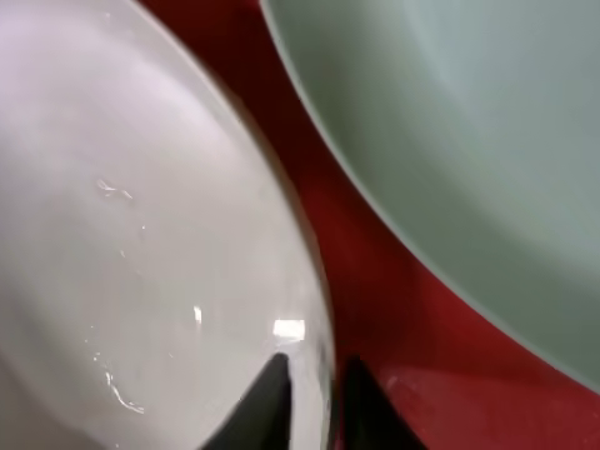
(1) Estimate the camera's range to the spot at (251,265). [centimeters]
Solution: around 10.6 cm
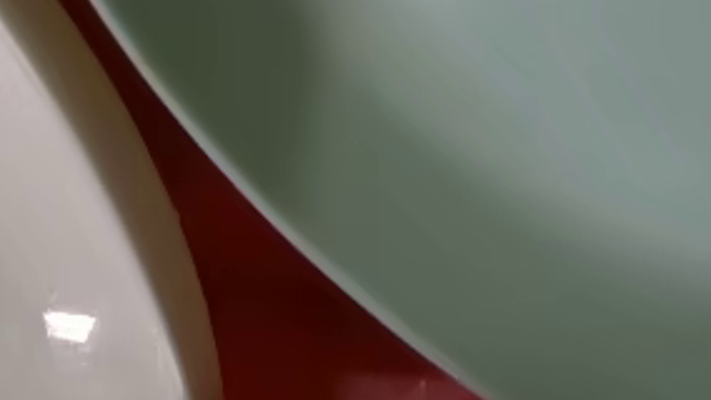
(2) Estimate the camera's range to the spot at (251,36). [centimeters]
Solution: around 8.0 cm
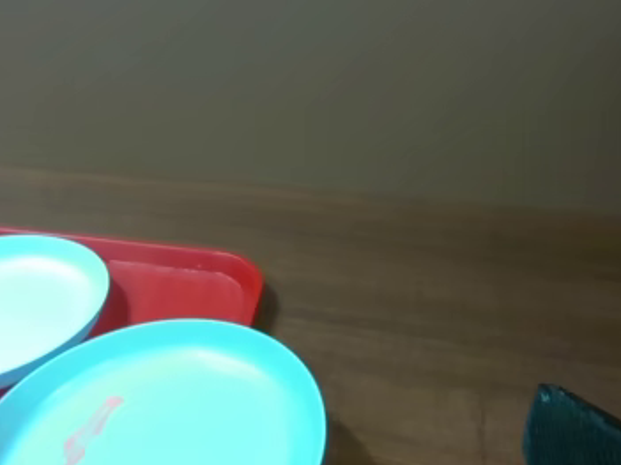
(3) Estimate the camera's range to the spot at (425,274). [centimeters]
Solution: around 49.5 cm
